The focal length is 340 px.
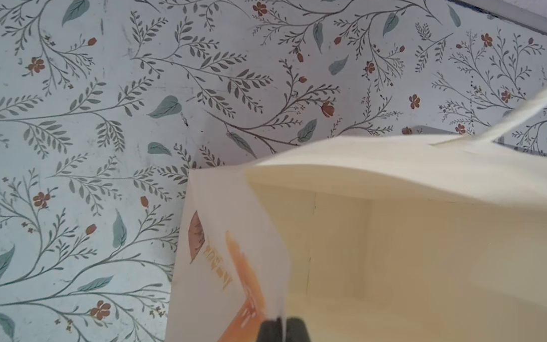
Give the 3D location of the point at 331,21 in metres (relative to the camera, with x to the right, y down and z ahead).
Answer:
(0.068, -0.165, 0.381)

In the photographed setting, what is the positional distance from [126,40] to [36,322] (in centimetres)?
25.0

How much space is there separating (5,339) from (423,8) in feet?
1.780

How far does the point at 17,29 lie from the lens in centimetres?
30.4

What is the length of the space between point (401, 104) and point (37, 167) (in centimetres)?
38.5

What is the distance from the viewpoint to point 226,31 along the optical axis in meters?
0.350

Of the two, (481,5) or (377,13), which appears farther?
(481,5)

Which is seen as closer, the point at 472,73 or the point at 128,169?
the point at 128,169

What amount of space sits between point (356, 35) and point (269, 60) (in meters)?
0.113

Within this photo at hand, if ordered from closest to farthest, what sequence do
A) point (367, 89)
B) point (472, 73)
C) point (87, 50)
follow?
1. point (87, 50)
2. point (367, 89)
3. point (472, 73)

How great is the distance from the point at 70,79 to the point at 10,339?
0.217m

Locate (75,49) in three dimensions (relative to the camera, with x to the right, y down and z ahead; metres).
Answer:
(-0.185, -0.108, 0.315)

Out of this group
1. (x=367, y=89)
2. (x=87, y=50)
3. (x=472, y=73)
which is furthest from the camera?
(x=472, y=73)

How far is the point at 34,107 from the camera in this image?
30.7cm

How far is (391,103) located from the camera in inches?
15.70

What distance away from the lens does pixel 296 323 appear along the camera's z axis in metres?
0.092

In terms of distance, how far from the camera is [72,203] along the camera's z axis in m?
0.315

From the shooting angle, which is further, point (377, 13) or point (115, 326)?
point (377, 13)

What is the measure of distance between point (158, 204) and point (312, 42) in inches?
9.14

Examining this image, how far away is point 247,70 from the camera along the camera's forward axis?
355 millimetres

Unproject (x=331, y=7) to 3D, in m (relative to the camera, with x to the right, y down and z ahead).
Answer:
(0.068, -0.180, 0.381)

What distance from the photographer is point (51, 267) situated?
310 millimetres

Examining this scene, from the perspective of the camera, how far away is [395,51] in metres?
0.401
